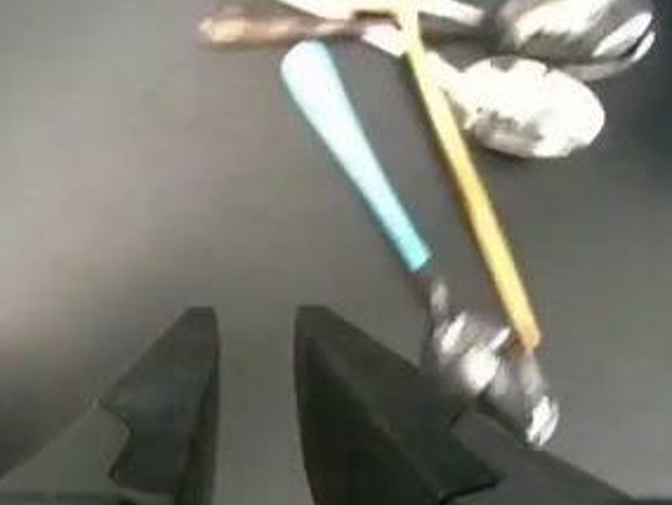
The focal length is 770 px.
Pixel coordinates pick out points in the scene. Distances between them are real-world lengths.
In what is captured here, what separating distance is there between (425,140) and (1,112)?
6.36 inches

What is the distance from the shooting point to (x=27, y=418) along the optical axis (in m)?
0.257

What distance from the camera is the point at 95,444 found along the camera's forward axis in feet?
0.210

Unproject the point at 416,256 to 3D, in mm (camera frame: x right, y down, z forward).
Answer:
(28, 1, 298)

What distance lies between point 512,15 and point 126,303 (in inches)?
7.09

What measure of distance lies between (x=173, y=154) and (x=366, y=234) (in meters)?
0.079

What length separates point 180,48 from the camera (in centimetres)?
27.9

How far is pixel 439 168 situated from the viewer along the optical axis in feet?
1.005

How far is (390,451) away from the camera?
0.235 ft

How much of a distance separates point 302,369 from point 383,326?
19.7cm

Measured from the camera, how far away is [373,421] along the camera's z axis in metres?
0.075

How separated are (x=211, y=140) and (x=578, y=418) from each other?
17.5cm

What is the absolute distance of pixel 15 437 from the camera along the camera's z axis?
0.256 metres

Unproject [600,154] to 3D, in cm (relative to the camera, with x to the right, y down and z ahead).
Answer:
(10.2, -3.9, 32.6)

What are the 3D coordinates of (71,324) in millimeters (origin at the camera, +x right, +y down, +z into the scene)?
(-94, 26, 263)

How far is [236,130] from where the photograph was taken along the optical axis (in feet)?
0.932

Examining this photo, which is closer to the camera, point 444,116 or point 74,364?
point 74,364

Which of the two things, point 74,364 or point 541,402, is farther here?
point 541,402

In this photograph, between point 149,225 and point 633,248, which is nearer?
point 149,225

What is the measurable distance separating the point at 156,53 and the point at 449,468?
24.2cm

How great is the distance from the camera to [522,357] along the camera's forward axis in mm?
311
